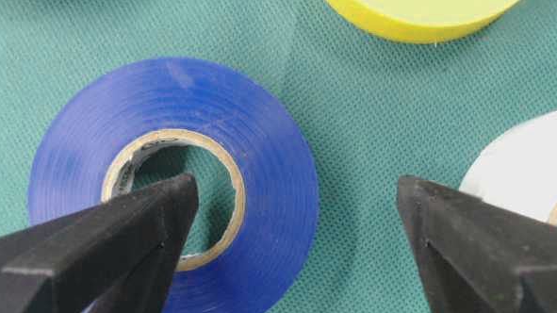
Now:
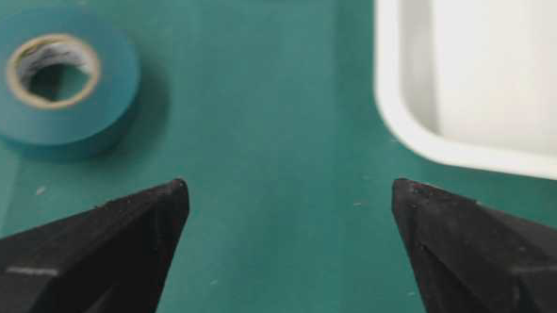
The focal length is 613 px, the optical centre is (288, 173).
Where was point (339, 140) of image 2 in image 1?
out of view
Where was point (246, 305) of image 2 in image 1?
out of view
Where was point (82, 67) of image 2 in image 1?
out of view
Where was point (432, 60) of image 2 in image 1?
out of view
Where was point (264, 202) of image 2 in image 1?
out of view
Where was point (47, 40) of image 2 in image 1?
out of view
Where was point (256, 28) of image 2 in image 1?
out of view
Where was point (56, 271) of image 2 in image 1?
on the gripper
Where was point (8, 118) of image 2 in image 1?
out of view
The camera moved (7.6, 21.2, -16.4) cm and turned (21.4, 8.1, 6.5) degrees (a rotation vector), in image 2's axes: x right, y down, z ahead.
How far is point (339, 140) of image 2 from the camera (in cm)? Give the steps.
Match in image 1: out of view, so can't triangulate
Estimated depth ≈ 29.1 cm
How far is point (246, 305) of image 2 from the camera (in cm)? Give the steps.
Match in image 1: out of view, so can't triangulate
Estimated depth ≈ 25.3 cm
